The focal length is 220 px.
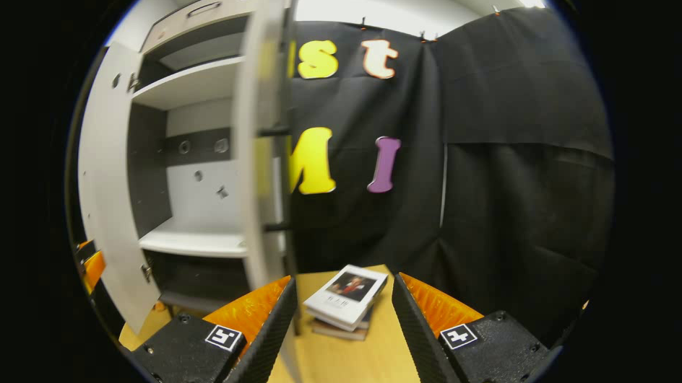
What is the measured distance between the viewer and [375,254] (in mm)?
1158

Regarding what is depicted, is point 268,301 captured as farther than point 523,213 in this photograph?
No

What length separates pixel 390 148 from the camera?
42.10 inches

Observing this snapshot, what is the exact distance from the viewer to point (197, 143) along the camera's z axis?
0.57 meters

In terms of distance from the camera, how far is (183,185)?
0.58m

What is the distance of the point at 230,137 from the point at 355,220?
29.23 inches

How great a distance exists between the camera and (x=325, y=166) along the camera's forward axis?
101.4 centimetres

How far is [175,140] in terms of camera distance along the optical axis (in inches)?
21.29

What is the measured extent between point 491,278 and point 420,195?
2.171 ft

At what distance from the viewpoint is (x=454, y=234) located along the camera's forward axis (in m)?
1.06

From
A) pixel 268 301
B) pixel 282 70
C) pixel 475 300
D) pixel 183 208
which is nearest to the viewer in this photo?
pixel 268 301

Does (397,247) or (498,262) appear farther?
(397,247)

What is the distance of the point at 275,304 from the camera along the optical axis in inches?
4.15

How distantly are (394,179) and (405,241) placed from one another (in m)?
0.41

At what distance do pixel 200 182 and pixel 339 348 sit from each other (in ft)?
2.31

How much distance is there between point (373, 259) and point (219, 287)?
0.86 meters

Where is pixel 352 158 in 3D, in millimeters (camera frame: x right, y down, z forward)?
(53, -179, 1033)

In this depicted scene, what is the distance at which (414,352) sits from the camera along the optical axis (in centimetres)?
7.7

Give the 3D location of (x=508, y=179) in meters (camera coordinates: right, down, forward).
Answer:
(0.776, -0.082, 0.777)

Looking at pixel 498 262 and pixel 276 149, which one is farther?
pixel 498 262

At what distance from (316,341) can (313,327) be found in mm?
60

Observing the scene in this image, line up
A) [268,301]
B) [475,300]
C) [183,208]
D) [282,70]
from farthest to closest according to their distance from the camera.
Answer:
[475,300], [183,208], [282,70], [268,301]

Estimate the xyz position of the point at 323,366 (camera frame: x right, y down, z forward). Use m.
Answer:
(-0.044, 0.494, 0.360)
